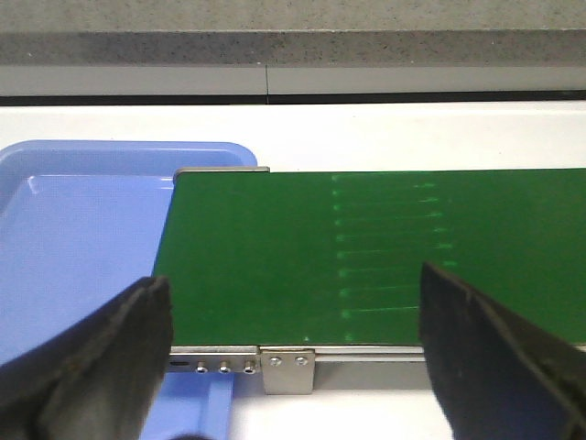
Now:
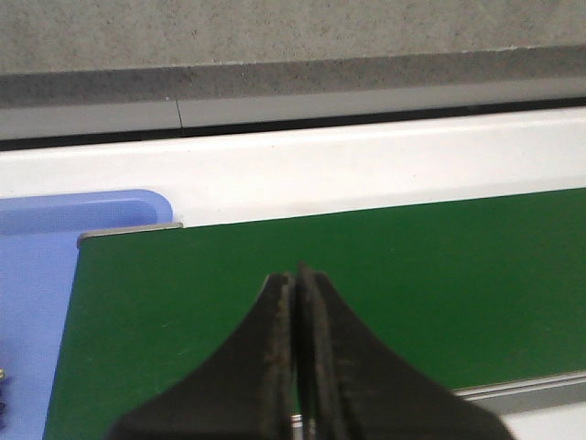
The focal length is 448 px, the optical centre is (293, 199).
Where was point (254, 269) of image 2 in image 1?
[336, 212]
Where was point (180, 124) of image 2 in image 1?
[267, 91]
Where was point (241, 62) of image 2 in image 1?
[332, 29]
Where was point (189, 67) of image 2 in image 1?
[283, 32]
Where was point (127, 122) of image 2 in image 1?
[219, 86]
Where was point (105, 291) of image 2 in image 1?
[198, 218]
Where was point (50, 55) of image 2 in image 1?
[159, 17]
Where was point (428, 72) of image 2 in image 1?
[522, 50]
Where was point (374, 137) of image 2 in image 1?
[459, 115]
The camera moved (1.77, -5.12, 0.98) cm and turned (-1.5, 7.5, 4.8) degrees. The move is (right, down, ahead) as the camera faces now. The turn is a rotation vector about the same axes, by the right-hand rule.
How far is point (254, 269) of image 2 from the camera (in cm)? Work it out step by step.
In image 1: (336, 212)
Lens distortion: small
Without the rotation = (336, 212) rotated by (1.5, -7.5, -4.8) degrees = (278, 199)
Parallax in y = 199 - 269 = -70 px
Pixels from centre = 199 - 199 = 0 px
Depth = (focal length · move down - pixels from centre · move ahead) / parallax = (448 · (-5.12) - 0 · 0.98) / (-70) = (-2293.76 - 0) / (-70) = -2293.76 / (-70) = 32.8 cm
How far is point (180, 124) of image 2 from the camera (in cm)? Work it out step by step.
In image 1: (267, 91)
Lens distortion: small
Without the rotation = (267, 91) rotated by (1.5, -7.5, -4.8) degrees = (197, 82)
Parallax in y = 82 - 124 = -42 px
Pixels from centre = 82 - 199 = -117 px
Depth = (focal length · move down - pixels from centre · move ahead) / parallax = (448 · (-5.12) - (-117) · 0.98) / (-42) = (-2293.76 - (-114.66)) / (-42) = -2179.1 / (-42) = 51.9 cm
